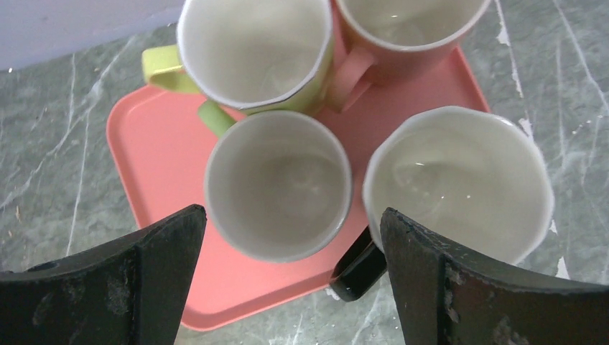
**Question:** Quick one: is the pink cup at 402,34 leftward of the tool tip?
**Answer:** no

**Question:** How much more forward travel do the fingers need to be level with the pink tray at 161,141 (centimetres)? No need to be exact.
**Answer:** Roughly 12 centimetres ahead of the tips.

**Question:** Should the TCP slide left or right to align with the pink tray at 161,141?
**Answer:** Left.

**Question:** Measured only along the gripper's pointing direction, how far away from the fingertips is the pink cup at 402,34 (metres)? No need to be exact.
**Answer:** 0.17 metres along the approach axis.

